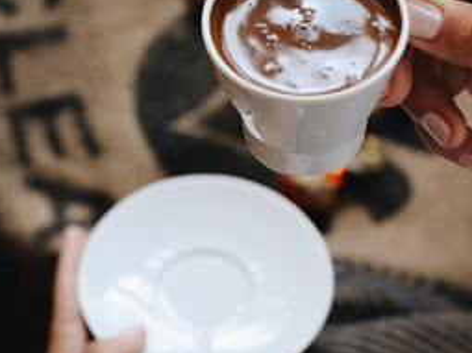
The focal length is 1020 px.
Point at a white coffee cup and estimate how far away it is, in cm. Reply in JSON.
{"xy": [317, 113], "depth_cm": 31.8}
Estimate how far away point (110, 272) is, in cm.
53.1
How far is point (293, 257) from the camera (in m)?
0.527
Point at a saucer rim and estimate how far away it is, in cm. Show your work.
Pixel: (261, 194)
Edges: (78, 265), (334, 279)
Apparent size = sqrt((334 - 78)**2 + (279 - 265)**2) = 256 px
Real size ~ 13.0 cm
Depth = focal length * real size / apparent size = 1020 * 13.0 / 256 = 51.8 cm
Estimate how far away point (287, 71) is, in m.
0.327
